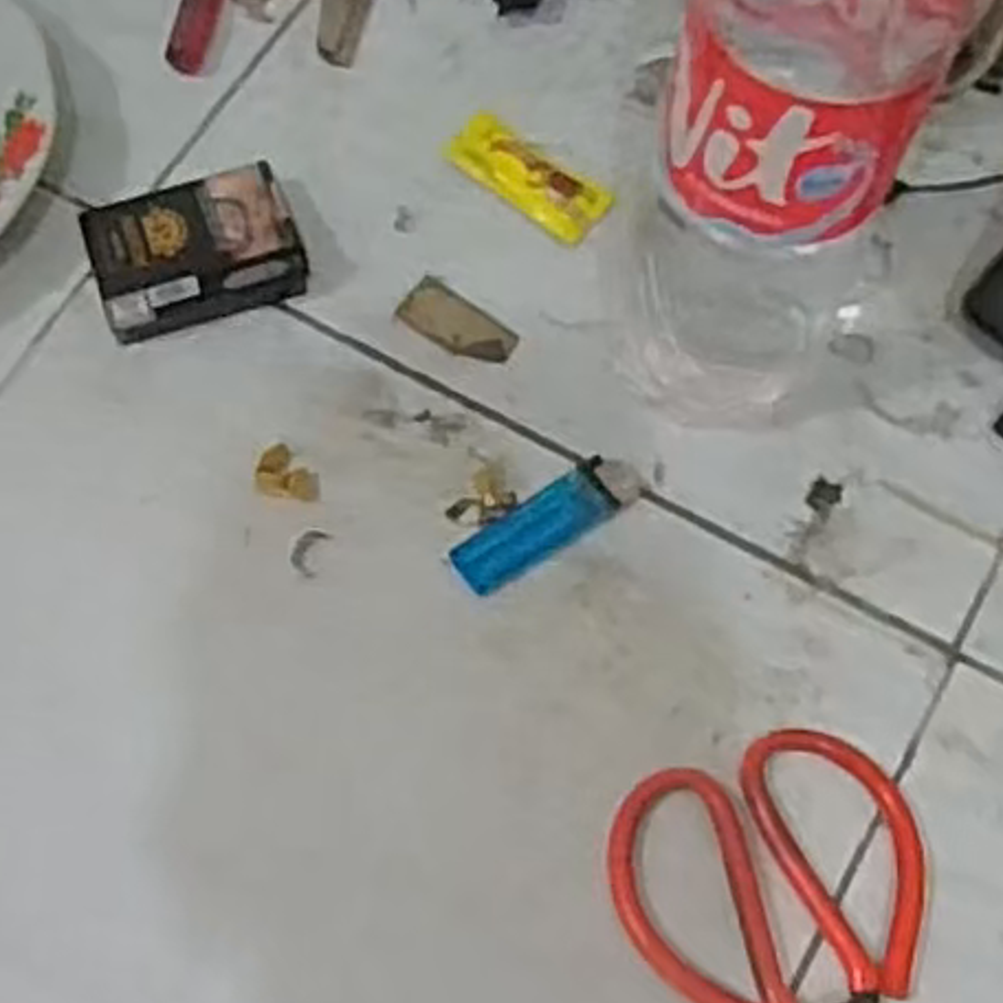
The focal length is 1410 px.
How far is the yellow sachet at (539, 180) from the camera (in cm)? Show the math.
Edge pixels: (457, 134), (596, 227)
Real size ≈ 7.6 cm
Apparent size = √((596 − 457)² + (227 − 134)²) = 167 px
Distance = focal length × real size ÷ apparent size = 1410 × 7.6 ÷ 167 = 64.2 cm
